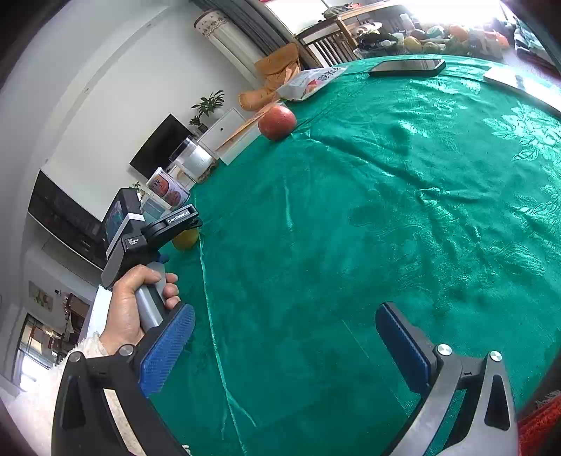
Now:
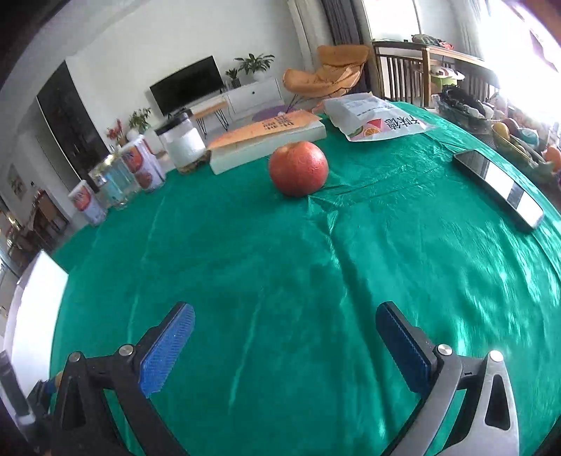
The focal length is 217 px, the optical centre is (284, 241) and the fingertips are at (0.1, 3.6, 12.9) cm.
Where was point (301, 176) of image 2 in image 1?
[279, 122]
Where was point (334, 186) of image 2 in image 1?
[303, 122]
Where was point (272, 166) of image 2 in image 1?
[261, 128]
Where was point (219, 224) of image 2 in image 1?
[243, 176]
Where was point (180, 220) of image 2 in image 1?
[215, 195]
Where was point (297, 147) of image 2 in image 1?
[269, 111]
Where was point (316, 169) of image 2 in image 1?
[287, 117]
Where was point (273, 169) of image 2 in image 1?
[263, 130]
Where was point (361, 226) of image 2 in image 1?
[324, 125]
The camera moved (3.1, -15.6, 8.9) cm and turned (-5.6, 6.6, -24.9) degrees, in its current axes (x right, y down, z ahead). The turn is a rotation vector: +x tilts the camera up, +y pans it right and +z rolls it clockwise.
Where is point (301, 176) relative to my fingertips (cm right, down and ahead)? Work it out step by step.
Match in image 1: (279, 122)
Lens distortion: too large to triangulate
Estimated depth ≈ 22.0 cm
Right of the camera ≈ 1.8 cm
Down from the camera ≈ -6.9 cm
From the fingertips = (right, down, depth) - fingertips = (1.8, -6.9, 22.0) - (0.1, 3.6, 12.9) = (1.7, -10.5, 9.1) cm
Between the fingers? no
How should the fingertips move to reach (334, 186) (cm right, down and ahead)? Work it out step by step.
Match in image 1: (303, 122)
Lens distortion: too large to triangulate
Estimated depth ≈ 24.6 cm
Right of the camera ≈ 6.0 cm
Down from the camera ≈ -6.5 cm
From the fingertips = (right, down, depth) - fingertips = (6.0, -6.5, 24.6) - (0.1, 3.6, 12.9) = (5.9, -10.1, 11.7) cm
Between the fingers? no
